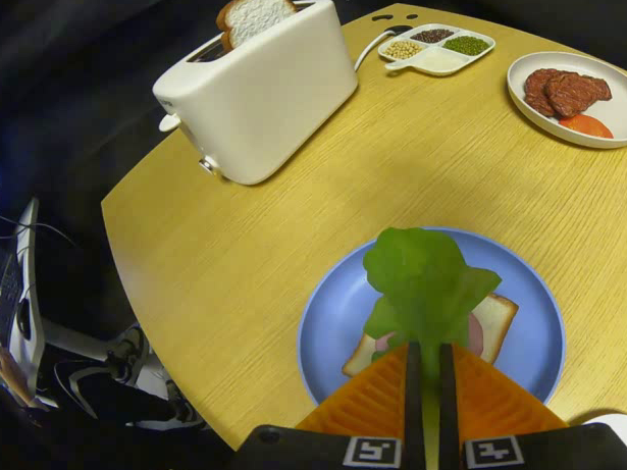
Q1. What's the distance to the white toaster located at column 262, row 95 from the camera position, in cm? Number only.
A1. 30.6

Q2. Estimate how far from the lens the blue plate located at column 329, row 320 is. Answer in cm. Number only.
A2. 25.0

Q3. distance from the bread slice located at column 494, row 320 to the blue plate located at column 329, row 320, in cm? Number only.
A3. 12.3

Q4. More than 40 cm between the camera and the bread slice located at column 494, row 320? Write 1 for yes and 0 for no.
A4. 0

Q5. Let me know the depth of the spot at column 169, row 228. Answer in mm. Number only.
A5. 413

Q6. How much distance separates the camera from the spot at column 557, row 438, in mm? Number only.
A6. 50

